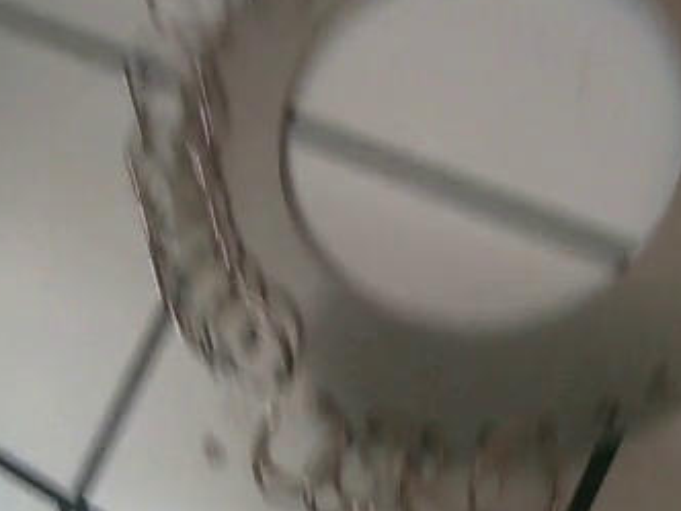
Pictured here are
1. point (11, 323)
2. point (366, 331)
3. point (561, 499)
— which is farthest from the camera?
point (11, 323)

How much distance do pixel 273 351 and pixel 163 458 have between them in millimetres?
34

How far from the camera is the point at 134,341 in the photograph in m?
0.187

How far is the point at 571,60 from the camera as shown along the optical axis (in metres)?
0.172

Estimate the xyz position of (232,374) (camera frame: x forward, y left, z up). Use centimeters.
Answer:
(17.8, 2.4, -2.6)

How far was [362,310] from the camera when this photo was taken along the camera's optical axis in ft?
0.565

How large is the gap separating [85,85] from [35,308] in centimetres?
5.7

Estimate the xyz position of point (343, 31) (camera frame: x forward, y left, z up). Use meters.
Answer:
(0.190, -0.001, 0.051)

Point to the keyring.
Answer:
[501, 380]

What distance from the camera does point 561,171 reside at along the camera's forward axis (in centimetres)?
16.7

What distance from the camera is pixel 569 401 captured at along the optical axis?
154 mm

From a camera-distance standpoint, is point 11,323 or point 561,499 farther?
point 11,323

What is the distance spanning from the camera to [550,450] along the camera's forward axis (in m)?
0.153

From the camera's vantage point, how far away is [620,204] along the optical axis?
6.35 inches

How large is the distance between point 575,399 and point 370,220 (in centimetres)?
5.7

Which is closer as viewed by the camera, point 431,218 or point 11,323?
point 431,218

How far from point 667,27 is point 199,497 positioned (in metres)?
0.139

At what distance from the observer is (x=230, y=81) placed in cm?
19.6
